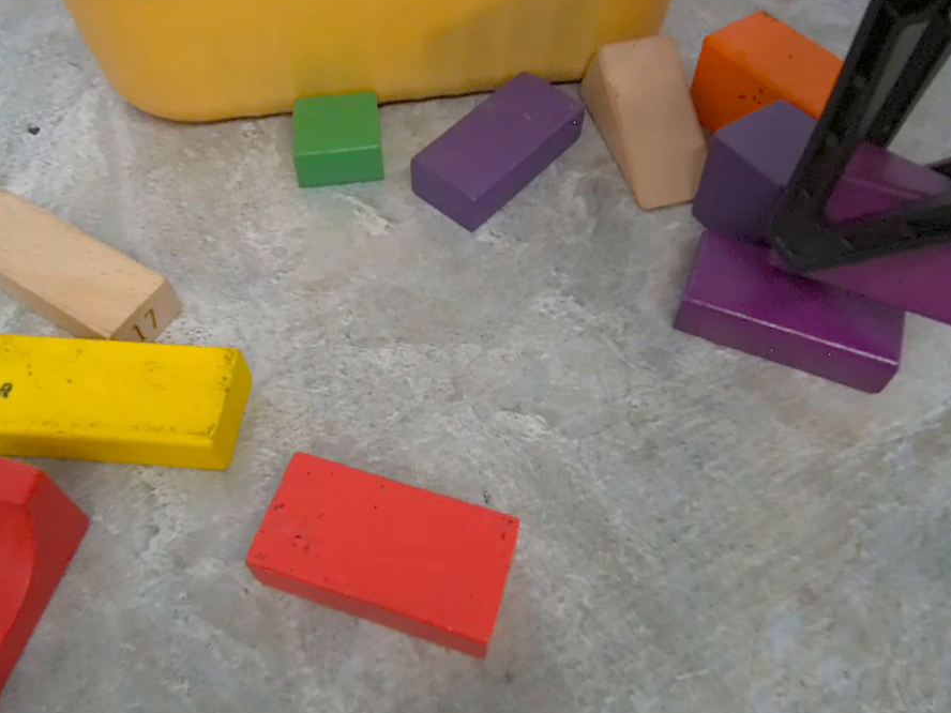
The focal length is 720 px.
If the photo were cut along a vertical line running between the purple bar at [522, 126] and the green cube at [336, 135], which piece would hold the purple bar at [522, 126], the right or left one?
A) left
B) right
B) right

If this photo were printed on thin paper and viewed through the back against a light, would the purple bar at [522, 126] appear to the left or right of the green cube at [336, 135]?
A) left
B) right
A) left

